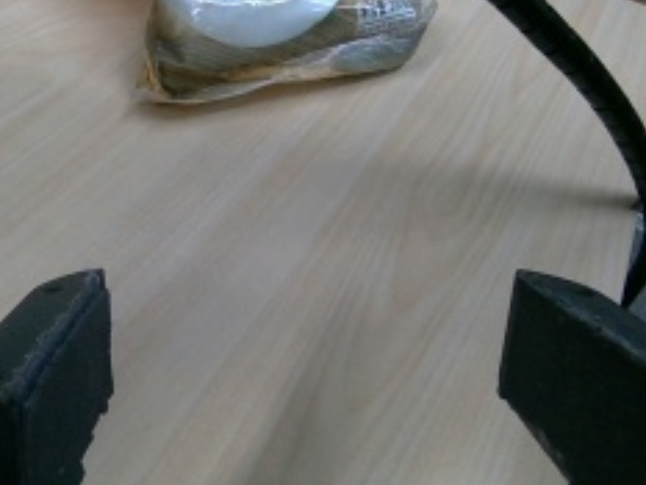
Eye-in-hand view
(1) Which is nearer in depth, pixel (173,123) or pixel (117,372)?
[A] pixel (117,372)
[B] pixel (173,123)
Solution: A
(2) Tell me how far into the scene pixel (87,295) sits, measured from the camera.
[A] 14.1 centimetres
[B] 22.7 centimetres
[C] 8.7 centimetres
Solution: C
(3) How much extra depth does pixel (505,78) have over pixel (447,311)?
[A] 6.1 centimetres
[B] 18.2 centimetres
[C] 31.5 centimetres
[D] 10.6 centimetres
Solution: D
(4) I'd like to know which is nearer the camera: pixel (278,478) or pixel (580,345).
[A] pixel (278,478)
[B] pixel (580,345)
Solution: B
